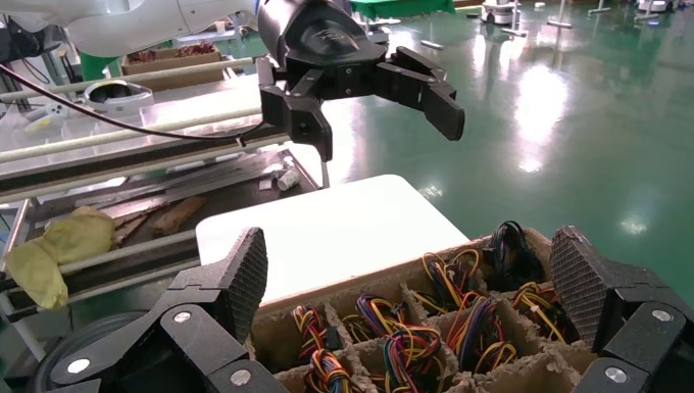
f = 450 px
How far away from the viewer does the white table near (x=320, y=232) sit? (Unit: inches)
41.1 inches

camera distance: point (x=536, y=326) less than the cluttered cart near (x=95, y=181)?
yes

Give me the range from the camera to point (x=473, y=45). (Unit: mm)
4978 millimeters

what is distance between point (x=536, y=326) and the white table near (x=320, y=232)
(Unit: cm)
64.9 centimeters

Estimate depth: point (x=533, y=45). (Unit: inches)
190.9 inches

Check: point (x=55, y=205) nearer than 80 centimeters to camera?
no

